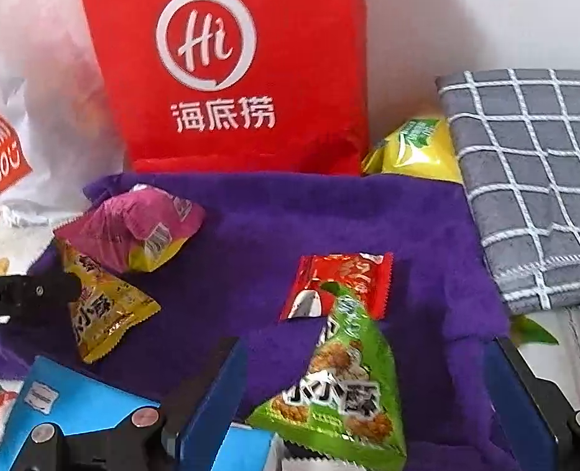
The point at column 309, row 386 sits fifteen centimetres from the camera.
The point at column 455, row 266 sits twenty-three centimetres from the camera.
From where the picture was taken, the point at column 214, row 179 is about thirty-three centimetres away.
